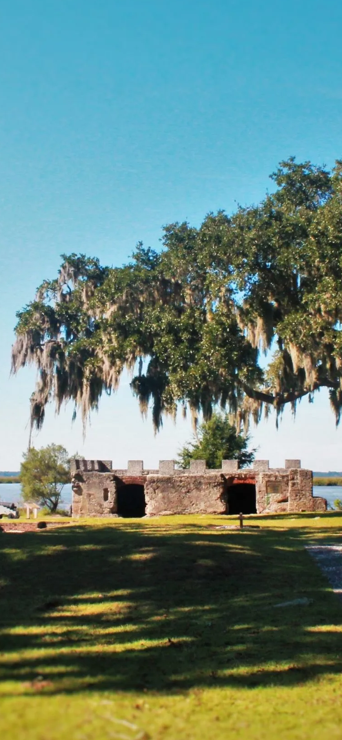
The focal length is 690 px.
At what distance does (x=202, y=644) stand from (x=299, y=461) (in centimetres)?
2343

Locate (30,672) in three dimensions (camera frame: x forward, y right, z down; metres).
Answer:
(5.64, -1.16, 2.49)

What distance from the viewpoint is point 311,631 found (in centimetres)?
834

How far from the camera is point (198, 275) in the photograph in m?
26.7

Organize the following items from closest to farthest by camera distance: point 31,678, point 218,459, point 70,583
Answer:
point 31,678 < point 70,583 < point 218,459

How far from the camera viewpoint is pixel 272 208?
26.2 metres

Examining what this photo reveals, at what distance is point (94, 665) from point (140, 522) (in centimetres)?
1784

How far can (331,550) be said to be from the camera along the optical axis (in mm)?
15847

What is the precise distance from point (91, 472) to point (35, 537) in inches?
639

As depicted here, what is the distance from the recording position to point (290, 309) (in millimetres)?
25176

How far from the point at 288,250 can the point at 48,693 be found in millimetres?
20587

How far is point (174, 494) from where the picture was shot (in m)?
29.3

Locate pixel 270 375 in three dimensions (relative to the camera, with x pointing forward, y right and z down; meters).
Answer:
(25.96, 3.75, 0.19)

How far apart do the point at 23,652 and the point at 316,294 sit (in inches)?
727

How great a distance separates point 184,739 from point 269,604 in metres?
5.60

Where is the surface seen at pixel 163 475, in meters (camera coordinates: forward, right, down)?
(29.70, -0.34, 4.58)

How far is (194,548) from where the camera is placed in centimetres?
1350

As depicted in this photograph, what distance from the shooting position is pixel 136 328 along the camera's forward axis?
26502 millimetres

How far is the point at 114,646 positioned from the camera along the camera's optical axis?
23.5 ft

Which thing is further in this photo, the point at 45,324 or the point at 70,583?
the point at 45,324

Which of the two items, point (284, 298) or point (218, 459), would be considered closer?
point (284, 298)

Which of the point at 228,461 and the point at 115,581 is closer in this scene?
the point at 115,581

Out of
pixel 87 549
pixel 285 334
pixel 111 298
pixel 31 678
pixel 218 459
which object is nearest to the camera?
pixel 31 678
